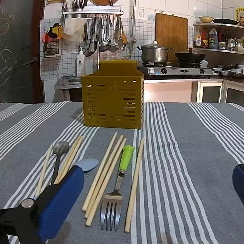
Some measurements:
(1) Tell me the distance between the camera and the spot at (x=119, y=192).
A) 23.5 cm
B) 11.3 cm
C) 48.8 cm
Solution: A)
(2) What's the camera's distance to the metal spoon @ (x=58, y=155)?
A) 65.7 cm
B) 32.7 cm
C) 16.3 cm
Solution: B)
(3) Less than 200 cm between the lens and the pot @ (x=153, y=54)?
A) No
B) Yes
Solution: B)
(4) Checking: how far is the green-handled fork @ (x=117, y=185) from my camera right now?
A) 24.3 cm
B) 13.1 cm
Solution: A)
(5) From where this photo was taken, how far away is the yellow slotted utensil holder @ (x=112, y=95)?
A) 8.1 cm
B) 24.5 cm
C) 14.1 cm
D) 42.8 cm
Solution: D)
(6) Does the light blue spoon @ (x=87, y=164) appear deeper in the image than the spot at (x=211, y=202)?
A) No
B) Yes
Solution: B)
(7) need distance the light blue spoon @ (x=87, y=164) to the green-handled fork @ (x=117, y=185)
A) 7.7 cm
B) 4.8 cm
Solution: A)
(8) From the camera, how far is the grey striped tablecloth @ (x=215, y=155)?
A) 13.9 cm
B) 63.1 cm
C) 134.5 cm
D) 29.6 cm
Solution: D)
